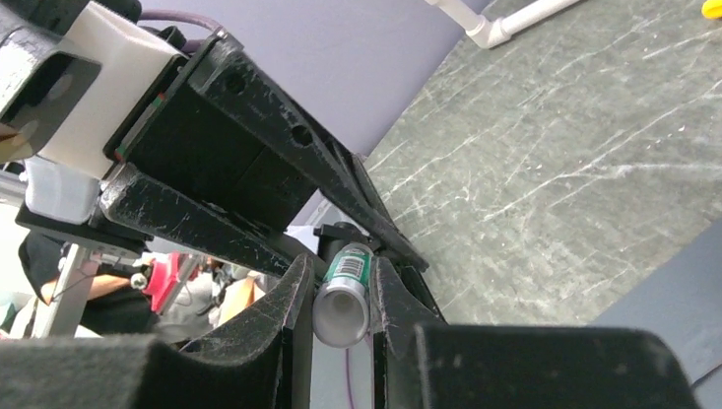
pixel x=202, y=277 z-depth: 1.360 m
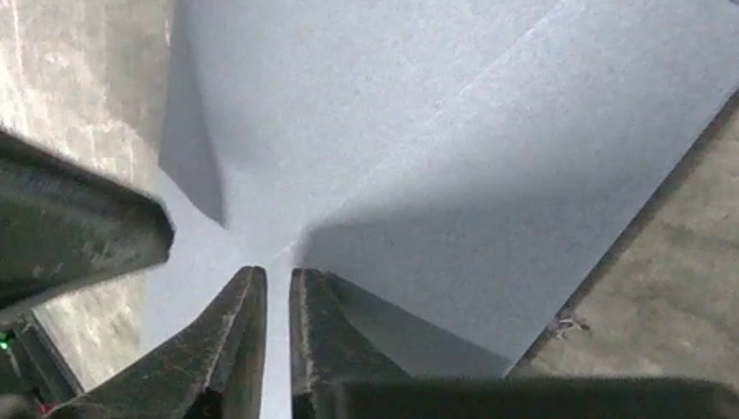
pixel x=46, y=33 z-depth: 0.246 m
